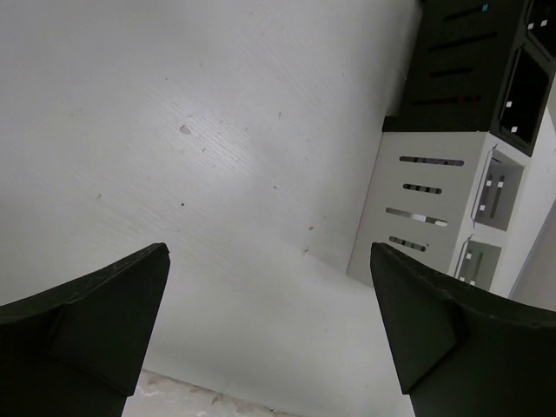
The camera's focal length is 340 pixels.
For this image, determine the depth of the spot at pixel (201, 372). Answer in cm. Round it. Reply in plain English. The depth is 35 cm.
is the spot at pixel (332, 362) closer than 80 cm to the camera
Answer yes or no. Yes.
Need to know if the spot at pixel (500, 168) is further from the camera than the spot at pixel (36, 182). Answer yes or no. Yes.
